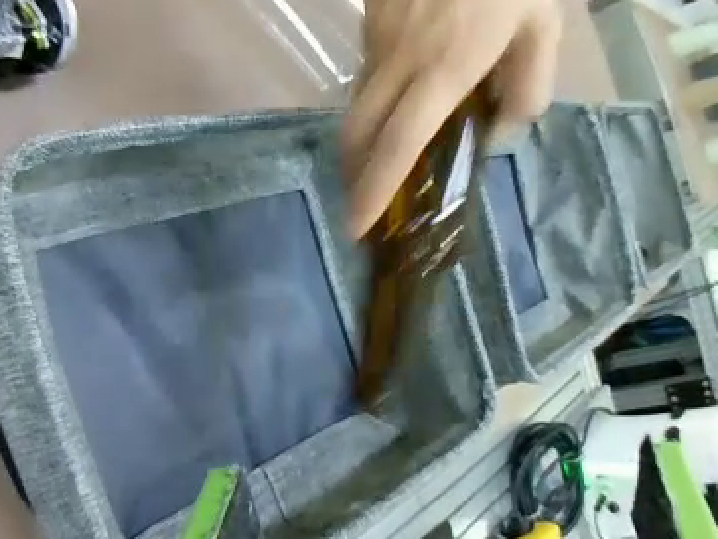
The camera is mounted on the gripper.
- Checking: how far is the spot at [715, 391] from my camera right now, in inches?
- Approx. 72.4 inches
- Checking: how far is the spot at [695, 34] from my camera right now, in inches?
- Approx. 88.0 inches
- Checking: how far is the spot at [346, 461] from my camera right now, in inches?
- Approx. 17.7 inches
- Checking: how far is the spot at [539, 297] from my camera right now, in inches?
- Approx. 28.7 inches
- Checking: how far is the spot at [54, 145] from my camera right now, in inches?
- Approx. 10.8 inches
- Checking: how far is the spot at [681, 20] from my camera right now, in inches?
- Approx. 85.6 inches
